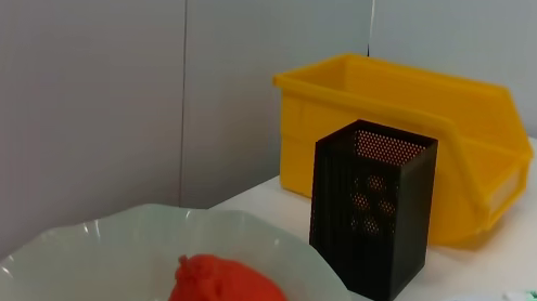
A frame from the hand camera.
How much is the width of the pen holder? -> 94 millimeters
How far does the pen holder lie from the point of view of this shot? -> 461 millimeters
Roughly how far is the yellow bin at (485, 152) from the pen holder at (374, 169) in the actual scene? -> 222 millimeters
